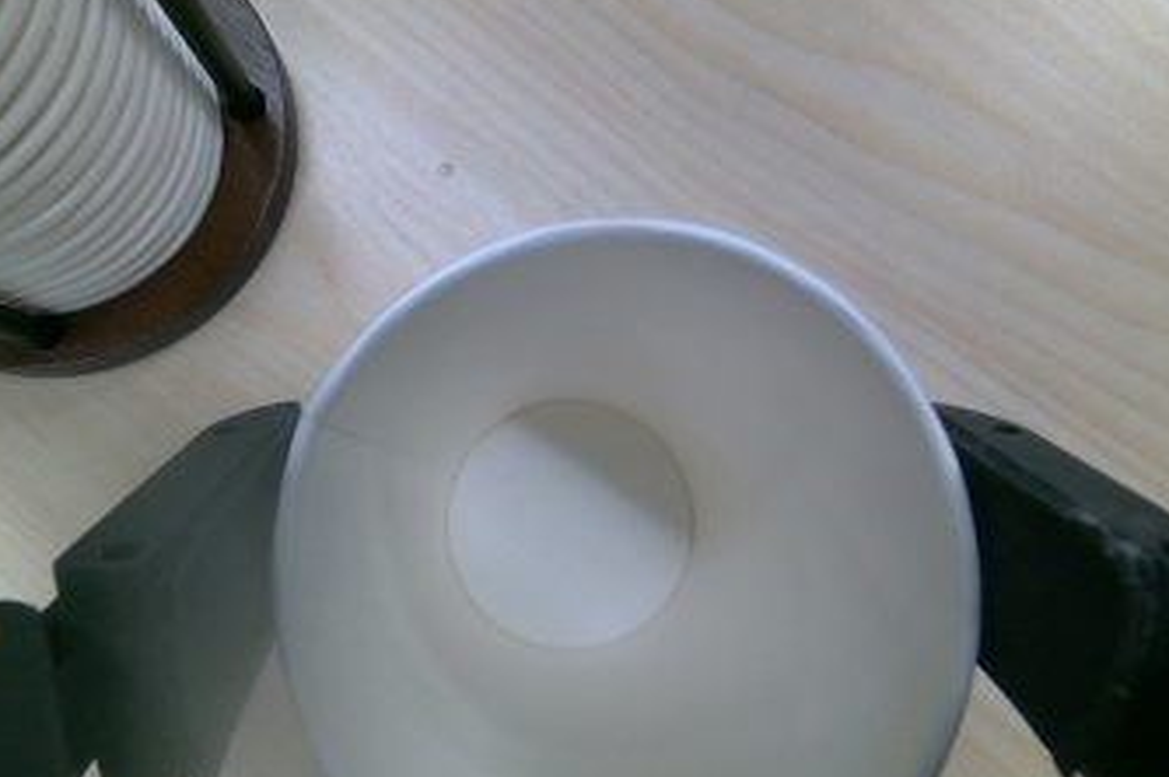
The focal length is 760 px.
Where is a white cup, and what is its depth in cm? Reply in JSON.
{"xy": [628, 554], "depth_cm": 16.5}
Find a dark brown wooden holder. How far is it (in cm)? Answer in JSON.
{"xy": [138, 320], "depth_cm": 15.9}
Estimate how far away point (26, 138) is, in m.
0.108
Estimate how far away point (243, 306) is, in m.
0.171
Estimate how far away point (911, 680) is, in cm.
8.6
